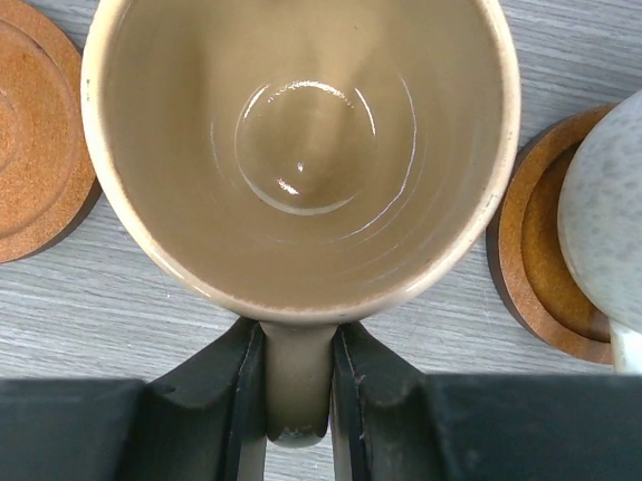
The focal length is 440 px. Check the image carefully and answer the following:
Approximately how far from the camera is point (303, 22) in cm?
12.2

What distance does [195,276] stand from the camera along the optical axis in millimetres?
88

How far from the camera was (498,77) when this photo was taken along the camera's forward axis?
93mm

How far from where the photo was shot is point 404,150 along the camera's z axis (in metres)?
0.128

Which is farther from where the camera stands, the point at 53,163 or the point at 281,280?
the point at 53,163

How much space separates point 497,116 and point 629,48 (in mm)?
150

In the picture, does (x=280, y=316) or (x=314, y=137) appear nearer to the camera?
(x=280, y=316)

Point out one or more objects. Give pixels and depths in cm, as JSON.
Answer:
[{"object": "dark-rimmed coaster", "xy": [529, 260], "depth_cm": 18.5}, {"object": "light coaster", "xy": [10, 126], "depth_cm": 17.2}, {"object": "white cup", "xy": [624, 215], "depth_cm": 13.0}, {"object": "tan-beige cup", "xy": [300, 148], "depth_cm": 14.5}]

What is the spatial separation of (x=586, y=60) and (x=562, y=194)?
7.2cm

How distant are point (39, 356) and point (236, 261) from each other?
0.133 metres

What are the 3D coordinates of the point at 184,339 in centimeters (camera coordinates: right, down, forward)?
(-5.9, 4.3, 18.6)

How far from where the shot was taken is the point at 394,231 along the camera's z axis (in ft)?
0.381

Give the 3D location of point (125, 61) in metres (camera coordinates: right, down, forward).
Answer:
(-0.041, -0.037, 0.091)

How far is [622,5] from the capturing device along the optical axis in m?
0.192

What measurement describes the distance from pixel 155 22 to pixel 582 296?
0.612 ft

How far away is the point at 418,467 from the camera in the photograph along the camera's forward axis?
4.8cm

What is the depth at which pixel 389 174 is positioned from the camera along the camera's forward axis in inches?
5.23

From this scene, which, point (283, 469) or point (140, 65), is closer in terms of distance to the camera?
point (140, 65)
